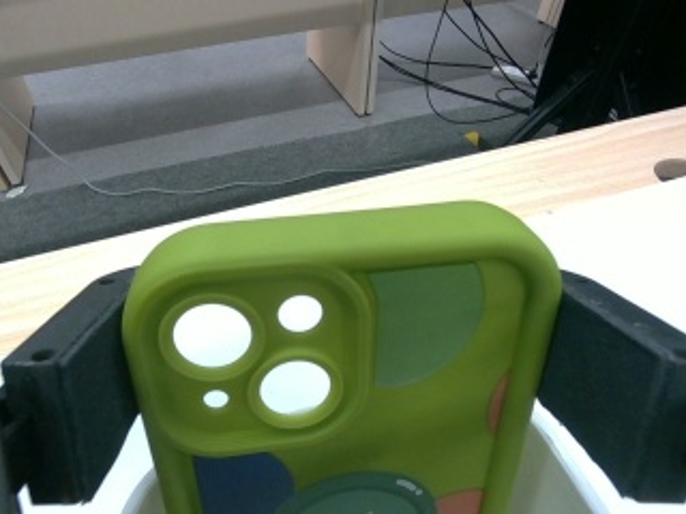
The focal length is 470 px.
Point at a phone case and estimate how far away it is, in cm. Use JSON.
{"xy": [335, 335], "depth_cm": 8.2}
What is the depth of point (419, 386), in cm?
8.8
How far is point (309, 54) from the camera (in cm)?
203.5
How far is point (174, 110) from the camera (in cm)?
182.0
